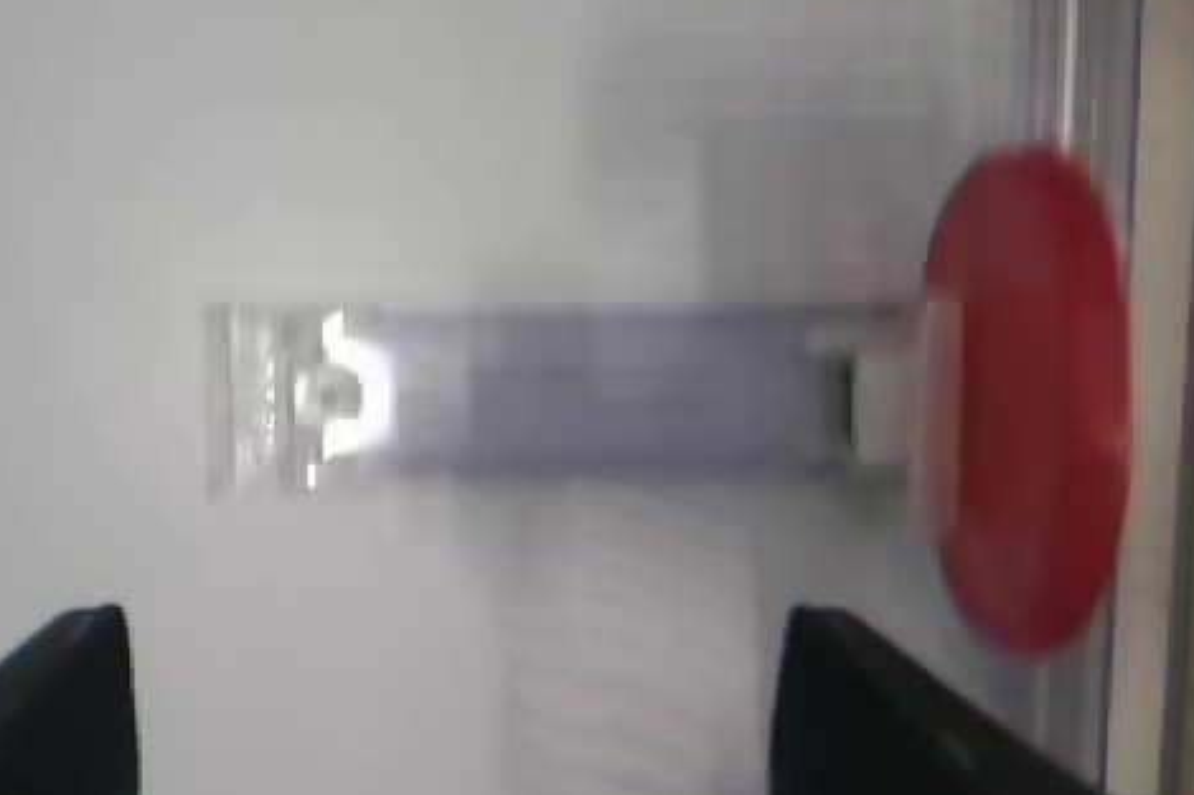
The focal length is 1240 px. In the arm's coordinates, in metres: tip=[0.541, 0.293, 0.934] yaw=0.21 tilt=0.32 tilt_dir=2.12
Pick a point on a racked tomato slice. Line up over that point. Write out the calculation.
Racked tomato slice: at (1025, 427)
Where the gripper would land: (516, 444)
Gap right in the image: about 0.084 m
Gap up in the image: about 0.013 m
Image right, in the arm's axes = (cos(yaw), sin(yaw)) = (cos(0.21), sin(0.21)) = (0.978, 0.208)
Image up, in the arm's axes = (-sin(yaw), cos(yaw)) = (-0.208, 0.978)
Move = gap right * image right + gap up * image up = 0.084 * (0.978, 0.208) + 0.013 * (-0.208, 0.978) = (0.079, 0.030) m
Goal = tip + move = (0.541, 0.293) + (0.079, 0.030) = (0.620, 0.323) m
Distance to move = sqrt(0.079^2 + 0.030^2) = 0.085 m
Lined up to begin with (within 0.02 m)? 0.085 >= 0.02, so no
